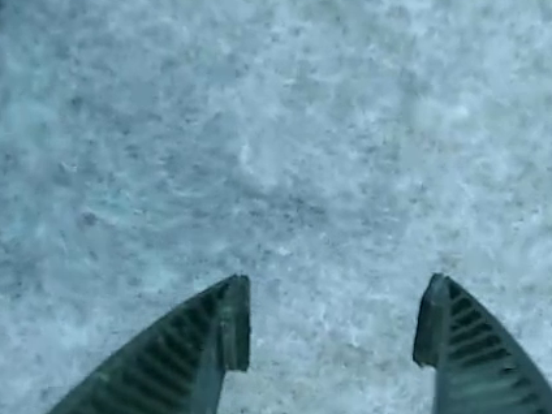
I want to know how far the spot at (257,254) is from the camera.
13.7 centimetres
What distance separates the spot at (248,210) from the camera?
13.6 centimetres
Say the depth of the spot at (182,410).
9.1 centimetres
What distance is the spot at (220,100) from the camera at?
13.2 centimetres
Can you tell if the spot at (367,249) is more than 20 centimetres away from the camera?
No
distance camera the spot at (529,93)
13.2 centimetres
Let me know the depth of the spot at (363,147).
13.4 centimetres
